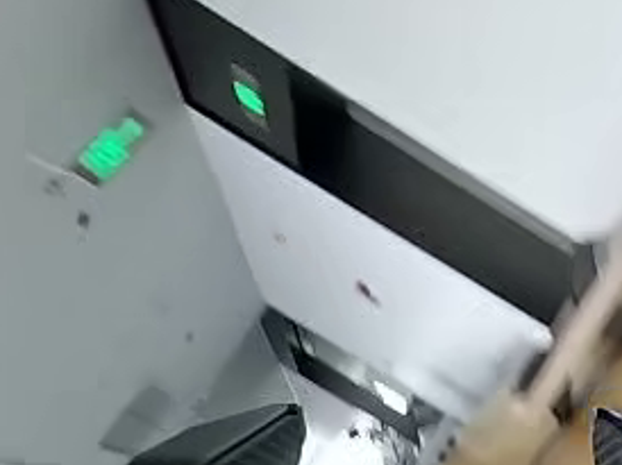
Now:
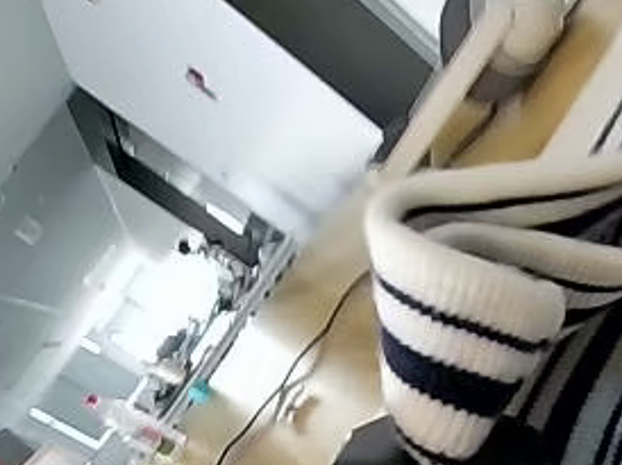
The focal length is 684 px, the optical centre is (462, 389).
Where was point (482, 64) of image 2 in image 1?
[612, 309]
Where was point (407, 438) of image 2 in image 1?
moved
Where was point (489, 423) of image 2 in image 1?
moved
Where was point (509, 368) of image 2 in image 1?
moved
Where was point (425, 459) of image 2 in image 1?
moved
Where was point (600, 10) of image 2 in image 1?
out of view
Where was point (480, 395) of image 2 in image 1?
moved
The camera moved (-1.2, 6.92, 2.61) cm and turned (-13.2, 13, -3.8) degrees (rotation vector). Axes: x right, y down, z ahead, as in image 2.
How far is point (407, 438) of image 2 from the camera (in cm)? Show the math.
Same point in image 1: it moved, so can't triangulate
Estimated depth: about 7.6 cm
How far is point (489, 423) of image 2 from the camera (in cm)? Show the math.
Same point in image 1: it moved, so can't triangulate
Estimated depth: about 7.4 cm
